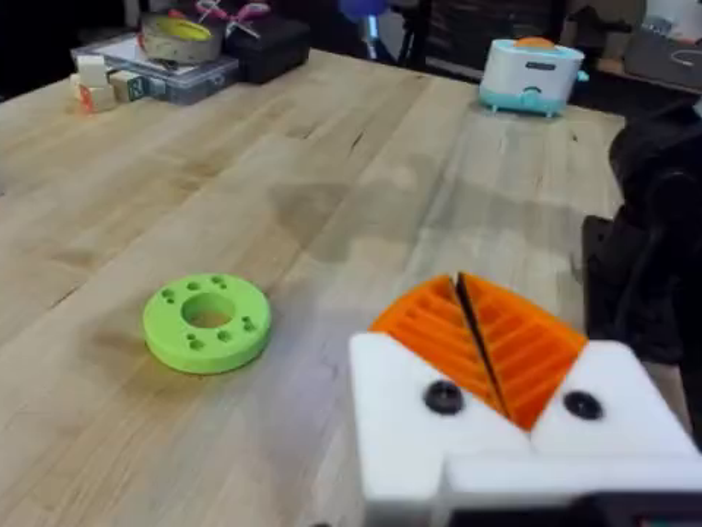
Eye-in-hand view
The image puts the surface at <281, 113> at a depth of 72.0 cm.
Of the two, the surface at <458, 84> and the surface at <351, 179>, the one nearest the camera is the surface at <351, 179>.
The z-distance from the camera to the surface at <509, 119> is 80.3 cm.
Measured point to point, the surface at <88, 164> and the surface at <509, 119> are 58.1 cm apart.
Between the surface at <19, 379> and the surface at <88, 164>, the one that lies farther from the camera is the surface at <88, 164>.
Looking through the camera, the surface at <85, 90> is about 63.4 cm away.
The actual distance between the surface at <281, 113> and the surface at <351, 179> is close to 19.4 cm.
